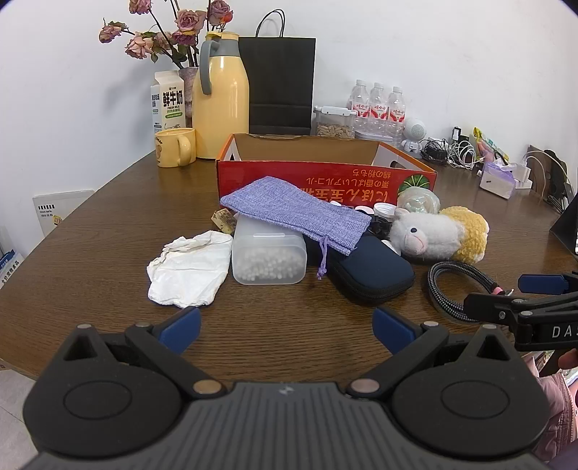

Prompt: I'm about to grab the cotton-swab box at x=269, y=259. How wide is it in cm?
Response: 6.4

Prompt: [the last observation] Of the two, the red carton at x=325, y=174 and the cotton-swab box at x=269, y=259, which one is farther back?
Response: red carton

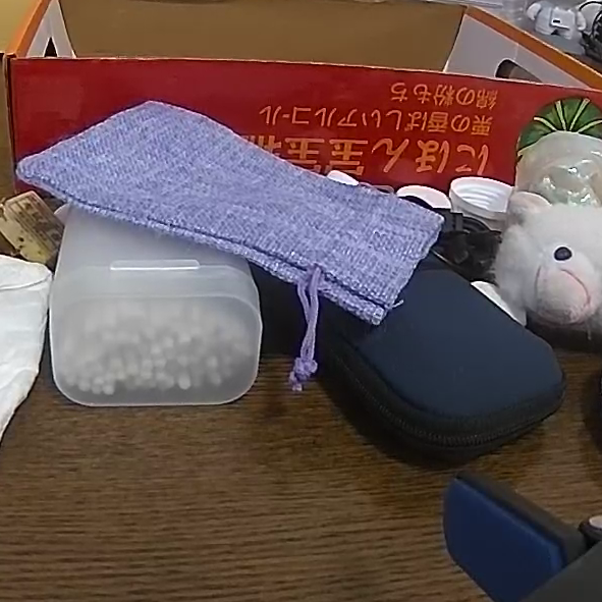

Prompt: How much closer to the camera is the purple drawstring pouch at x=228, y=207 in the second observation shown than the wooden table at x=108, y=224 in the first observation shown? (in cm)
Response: 6.6

